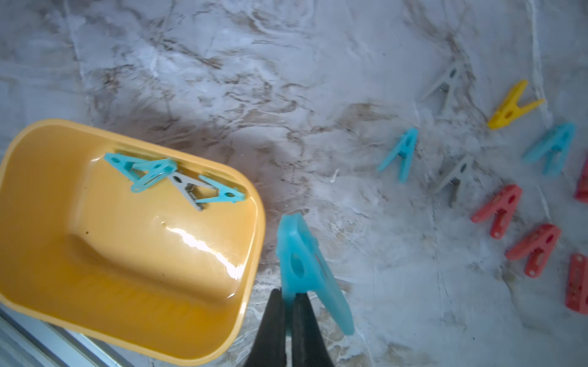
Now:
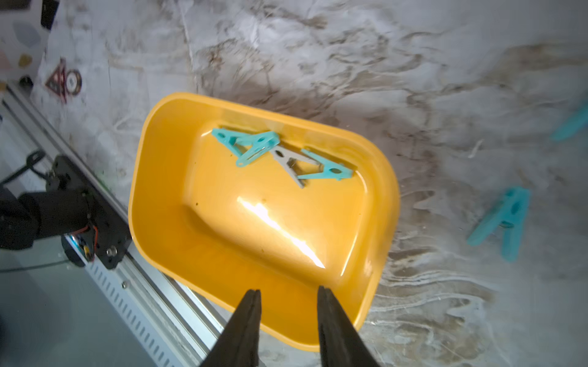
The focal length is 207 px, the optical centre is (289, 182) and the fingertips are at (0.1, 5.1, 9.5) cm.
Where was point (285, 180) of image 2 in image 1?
[183, 205]
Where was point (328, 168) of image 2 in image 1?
[223, 192]
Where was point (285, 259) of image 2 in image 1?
[186, 280]
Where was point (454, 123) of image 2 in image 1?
[320, 156]
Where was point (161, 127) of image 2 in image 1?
[33, 153]
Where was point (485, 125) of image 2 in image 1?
[340, 158]
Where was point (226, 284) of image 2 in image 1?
[119, 316]
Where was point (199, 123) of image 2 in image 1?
[88, 148]
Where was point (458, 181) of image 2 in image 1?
[325, 200]
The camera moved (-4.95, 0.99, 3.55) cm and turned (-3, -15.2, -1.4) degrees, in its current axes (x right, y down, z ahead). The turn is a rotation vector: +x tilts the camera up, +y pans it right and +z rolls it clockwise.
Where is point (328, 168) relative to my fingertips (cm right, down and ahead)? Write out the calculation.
Match in image 1: (223, 192)
Lens distortion: small
Without the rotation = (223, 192) rotated by (3, 15.2, 1.4) degrees = (280, 180)
Disparity in x = 280 - 328 = -48 px
Pixels from centre = 280 - 289 = -9 px
Depth = (focal length * move right - pixels from centre * move ahead) / disparity = (207 * (-4.95) - (-9) * 3.55) / (-48) = (-1024.65 - (-31.95)) / (-48) = -992.7 / (-48) = 20.7 cm
Right of the camera = (x - centre x) * depth / focal length = (328 - 289) * 20.7 / 207 = 3.9 cm
Down from the camera = (y - centre y) * depth / focal length = (168 - 182) * 20.7 / 207 = -1.4 cm
Offset = (right, down, depth) - fingertips = (3.9, -1.4, 20.7) - (0.1, 5.1, 9.5) = (3.8, -6.5, 11.2) cm
Would closing now pinch that exact spot? no
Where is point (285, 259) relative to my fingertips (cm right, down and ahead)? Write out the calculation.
Match in image 1: (186, 280)
Lens distortion: small
Without the rotation = (186, 280) rotated by (3, 15.2, 1.4) degrees = (247, 258)
Disparity in x = 247 - 285 = -38 px
Pixels from centre = 247 - 289 = -42 px
Depth = (focal length * move right - pixels from centre * move ahead) / disparity = (207 * (-4.95) - (-42) * 3.55) / (-38) = (-1024.65 - (-149.1)) / (-38) = -875.55 / (-38) = 23.0 cm
Right of the camera ≈ -0.5 cm
Down from the camera ≈ 7.9 cm
Offset = (right, down, depth) - fingertips = (-0.5, 7.9, 23.0) - (0.1, 5.1, 9.5) = (-0.6, 2.8, 13.5) cm
Would closing now pinch that exact spot? no
